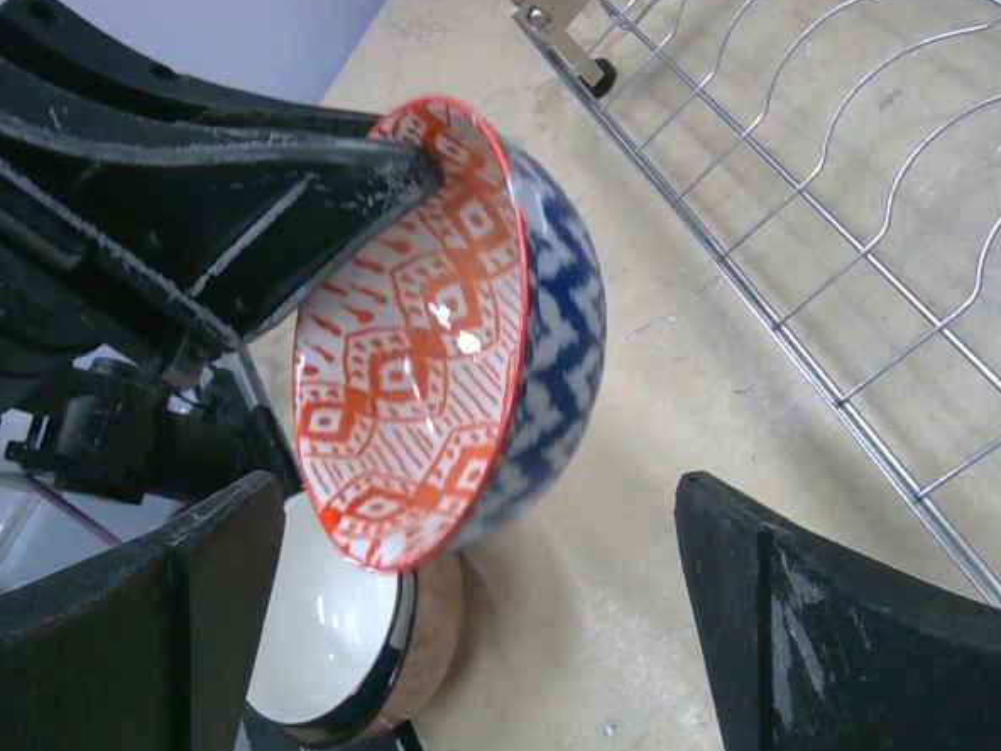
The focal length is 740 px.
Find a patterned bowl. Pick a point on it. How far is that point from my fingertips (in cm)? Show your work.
Where the fingertips would meet: pixel (479, 484), depth ~ 15.0 cm
Patterned bowl: pixel (450, 334), depth ~ 21.0 cm
Ahead = object depth - fingertip depth = 21.0 - 15.0 = 6.0 cm
Right of the fingertips ~ -0.9 cm
Down from the fingertips ~ -3.7 cm
Distance = sqrt(ahead**2 + right**2 + down**2) = sqrt(6.0**2 + (-0.9)**2 + (-3.7)**2) = 7.1 cm
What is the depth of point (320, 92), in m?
0.696
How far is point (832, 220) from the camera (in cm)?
30.2
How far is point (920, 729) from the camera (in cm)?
6.6
